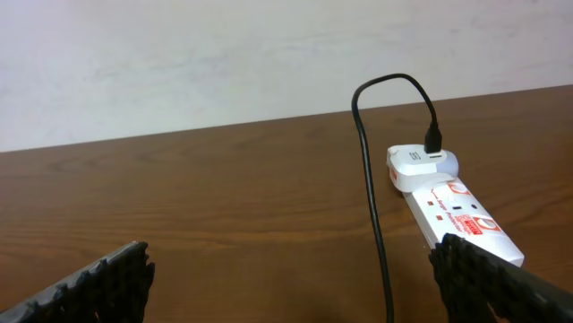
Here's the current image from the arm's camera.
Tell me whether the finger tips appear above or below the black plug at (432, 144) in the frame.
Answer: below
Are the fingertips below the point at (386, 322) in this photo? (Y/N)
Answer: N
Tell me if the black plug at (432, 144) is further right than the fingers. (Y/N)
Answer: Y
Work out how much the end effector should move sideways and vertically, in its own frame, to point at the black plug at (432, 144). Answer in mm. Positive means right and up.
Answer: (165, -47)
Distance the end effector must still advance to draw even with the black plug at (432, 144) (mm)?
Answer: 232
